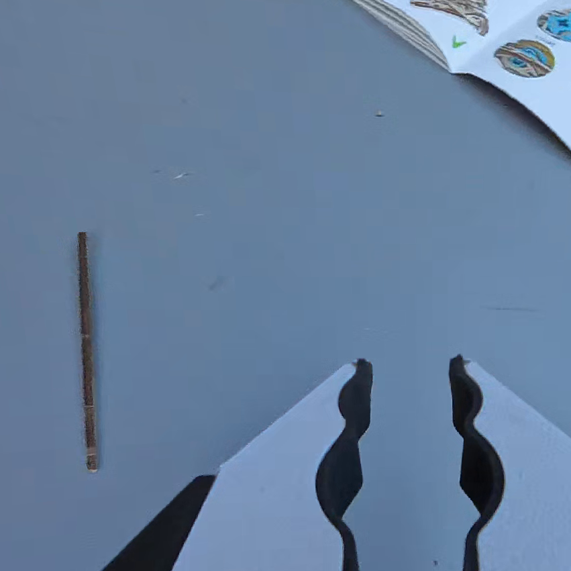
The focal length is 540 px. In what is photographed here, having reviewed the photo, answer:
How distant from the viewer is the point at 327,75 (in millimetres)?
306

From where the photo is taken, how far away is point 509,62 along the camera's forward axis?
30.1 centimetres

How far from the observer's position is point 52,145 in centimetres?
28.2

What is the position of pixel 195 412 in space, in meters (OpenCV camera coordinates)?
(-0.032, 0.049, 0.210)

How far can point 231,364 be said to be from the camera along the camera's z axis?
220 mm

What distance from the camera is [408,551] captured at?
6.84 inches

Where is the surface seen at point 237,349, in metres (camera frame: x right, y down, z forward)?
(-0.018, 0.027, 0.223)

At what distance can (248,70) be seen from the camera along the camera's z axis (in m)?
0.308

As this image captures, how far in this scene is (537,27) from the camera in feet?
1.043

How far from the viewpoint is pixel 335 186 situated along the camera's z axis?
0.267 metres

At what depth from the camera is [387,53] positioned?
316 mm

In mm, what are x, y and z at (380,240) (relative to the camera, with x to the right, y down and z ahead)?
(43, -18, 250)
